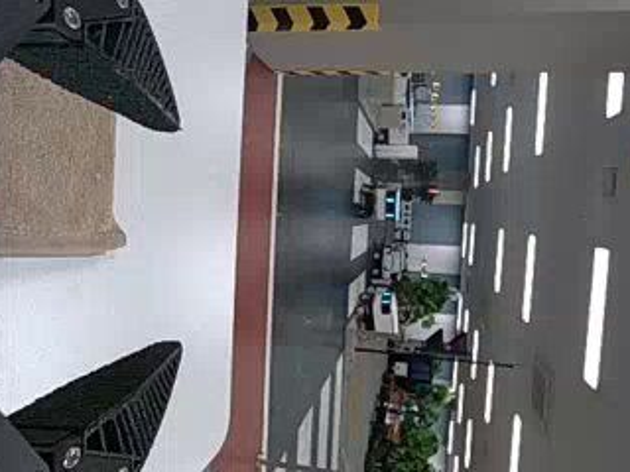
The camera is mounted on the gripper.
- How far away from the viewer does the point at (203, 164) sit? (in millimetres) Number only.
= 534
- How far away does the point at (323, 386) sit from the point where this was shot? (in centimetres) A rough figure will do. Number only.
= 529
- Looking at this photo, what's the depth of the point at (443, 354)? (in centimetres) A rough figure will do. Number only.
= 619
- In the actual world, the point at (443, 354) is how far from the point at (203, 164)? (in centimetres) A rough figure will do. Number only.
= 629
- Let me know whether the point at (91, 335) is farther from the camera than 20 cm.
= yes
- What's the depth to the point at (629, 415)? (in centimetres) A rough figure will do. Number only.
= 297
